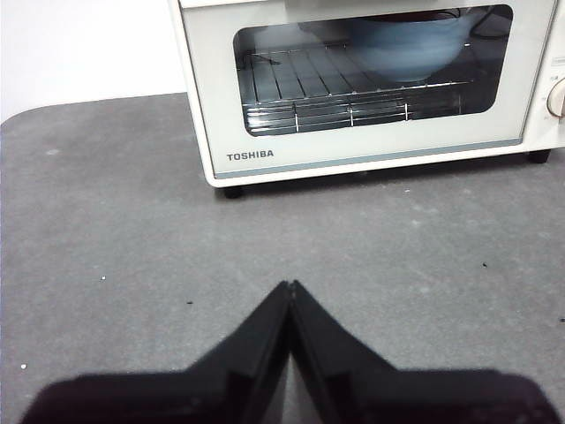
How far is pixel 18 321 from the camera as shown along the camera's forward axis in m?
0.277

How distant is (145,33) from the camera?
0.623 m

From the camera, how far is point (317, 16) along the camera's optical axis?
11.77 inches

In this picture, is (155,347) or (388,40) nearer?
(155,347)

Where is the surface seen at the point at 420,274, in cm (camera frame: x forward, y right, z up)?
(29.1, 9.5, -4.5)

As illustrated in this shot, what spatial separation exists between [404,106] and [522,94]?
103 mm

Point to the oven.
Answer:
(371,84)

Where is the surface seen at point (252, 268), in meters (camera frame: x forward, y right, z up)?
(0.307, -0.028, -0.043)

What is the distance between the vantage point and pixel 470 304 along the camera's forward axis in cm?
26.6

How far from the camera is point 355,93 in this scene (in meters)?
0.336

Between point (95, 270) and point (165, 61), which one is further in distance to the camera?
point (165, 61)

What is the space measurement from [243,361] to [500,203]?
0.340 metres

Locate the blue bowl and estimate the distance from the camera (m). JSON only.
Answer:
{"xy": [407, 46], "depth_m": 0.320}

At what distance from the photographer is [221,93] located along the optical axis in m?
0.321

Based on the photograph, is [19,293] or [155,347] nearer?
[155,347]

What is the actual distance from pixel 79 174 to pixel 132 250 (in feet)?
0.583

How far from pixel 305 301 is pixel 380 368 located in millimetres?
37

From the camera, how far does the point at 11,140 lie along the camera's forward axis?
55.5cm

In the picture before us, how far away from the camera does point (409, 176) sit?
15.97 inches
